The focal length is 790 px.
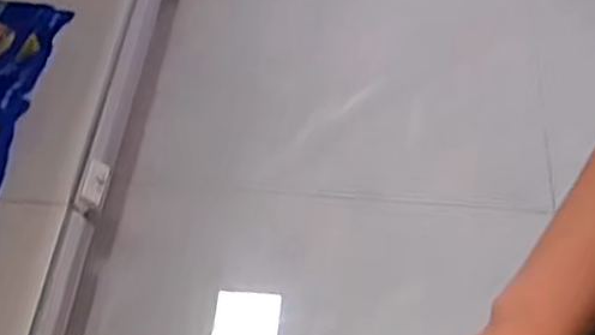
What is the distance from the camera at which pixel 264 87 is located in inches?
65.92

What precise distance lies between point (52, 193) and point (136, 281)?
190 mm

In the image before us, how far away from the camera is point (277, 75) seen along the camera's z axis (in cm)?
168.5

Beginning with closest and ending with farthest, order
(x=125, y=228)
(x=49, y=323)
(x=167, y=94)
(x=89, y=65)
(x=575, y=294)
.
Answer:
(x=575, y=294) → (x=49, y=323) → (x=125, y=228) → (x=89, y=65) → (x=167, y=94)

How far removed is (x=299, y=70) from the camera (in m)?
1.743

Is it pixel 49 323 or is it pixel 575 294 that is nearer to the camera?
pixel 575 294

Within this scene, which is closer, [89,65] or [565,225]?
[565,225]

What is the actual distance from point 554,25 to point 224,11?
106.6 centimetres

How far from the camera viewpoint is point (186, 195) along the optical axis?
1352mm

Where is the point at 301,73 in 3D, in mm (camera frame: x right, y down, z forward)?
(9, -207, 1745)

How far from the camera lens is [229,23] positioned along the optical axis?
1.718 m

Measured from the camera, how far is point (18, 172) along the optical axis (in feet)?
3.948

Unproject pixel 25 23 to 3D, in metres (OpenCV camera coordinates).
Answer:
(-0.442, -0.234, 1.283)

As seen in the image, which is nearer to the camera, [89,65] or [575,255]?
[575,255]

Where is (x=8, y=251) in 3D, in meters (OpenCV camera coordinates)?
(-0.413, 0.120, 1.133)

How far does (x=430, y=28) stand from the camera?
2.144m

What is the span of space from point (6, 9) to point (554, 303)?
3.585ft

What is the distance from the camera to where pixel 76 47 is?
1376mm

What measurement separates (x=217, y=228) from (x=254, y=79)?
0.429m

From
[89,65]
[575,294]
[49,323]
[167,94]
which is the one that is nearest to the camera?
[575,294]

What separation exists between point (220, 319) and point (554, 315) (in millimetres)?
897

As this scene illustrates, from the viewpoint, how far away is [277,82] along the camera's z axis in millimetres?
1687

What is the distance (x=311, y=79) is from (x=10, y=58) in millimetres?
721
